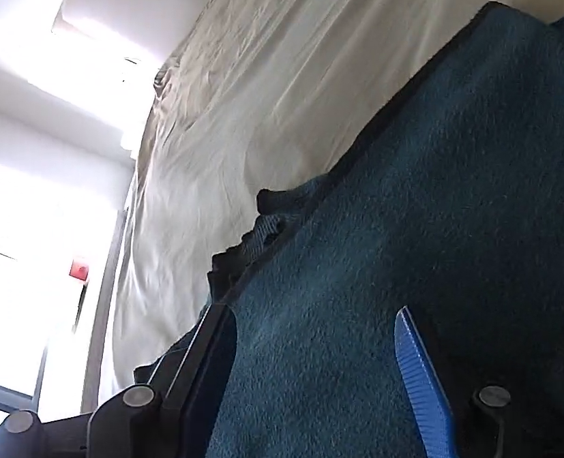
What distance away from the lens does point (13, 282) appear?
2311 millimetres

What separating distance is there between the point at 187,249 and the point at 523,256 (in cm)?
44.3

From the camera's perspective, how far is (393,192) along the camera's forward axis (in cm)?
20.2

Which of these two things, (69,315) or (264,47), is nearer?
(264,47)

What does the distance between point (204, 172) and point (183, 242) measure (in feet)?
0.33

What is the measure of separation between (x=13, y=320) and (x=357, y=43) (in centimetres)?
279.7

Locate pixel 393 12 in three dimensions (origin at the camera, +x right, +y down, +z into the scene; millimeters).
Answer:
(84, -166, 287)

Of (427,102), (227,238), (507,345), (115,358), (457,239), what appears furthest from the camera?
(115,358)

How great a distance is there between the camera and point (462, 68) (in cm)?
18.6

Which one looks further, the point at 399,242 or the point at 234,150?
the point at 234,150

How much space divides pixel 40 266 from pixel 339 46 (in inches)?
105.08

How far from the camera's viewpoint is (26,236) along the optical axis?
2.32 meters

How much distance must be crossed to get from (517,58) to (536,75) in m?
0.02

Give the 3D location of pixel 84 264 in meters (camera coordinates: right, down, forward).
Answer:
(-1.271, 0.239, 2.502)

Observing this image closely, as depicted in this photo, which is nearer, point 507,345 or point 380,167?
point 507,345

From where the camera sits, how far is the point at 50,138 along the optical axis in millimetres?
2286

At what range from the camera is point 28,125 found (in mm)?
2236

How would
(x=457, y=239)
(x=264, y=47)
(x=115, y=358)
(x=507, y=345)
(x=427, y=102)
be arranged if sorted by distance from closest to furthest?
(x=507, y=345)
(x=457, y=239)
(x=427, y=102)
(x=264, y=47)
(x=115, y=358)

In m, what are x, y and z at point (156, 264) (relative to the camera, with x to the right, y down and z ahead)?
(-0.197, 0.057, 0.643)

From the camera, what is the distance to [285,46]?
48.5 centimetres

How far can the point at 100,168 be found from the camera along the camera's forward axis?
94.63 inches

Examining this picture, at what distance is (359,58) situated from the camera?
0.31 m
